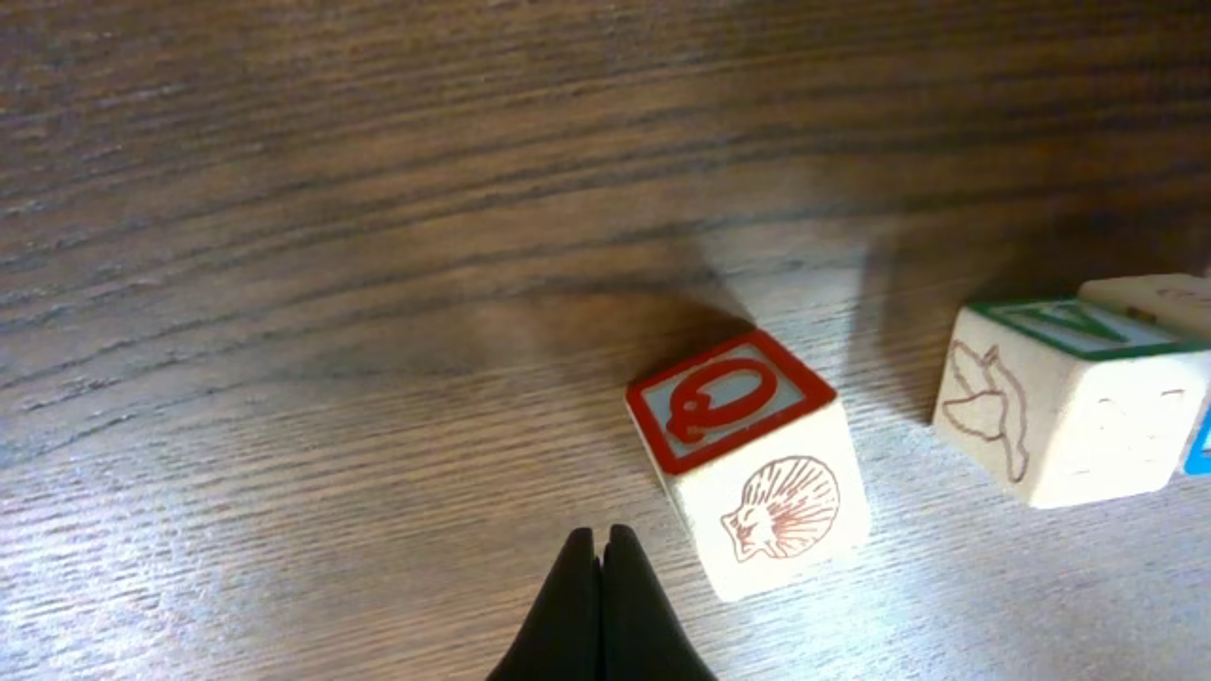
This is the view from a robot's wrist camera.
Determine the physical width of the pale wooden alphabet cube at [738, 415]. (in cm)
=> From the image, the width of the pale wooden alphabet cube at [738, 415] is estimated at 2.9cm.
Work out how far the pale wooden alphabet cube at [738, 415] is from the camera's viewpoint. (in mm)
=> In this image, the depth of the pale wooden alphabet cube at [738, 415] is roughly 99mm.
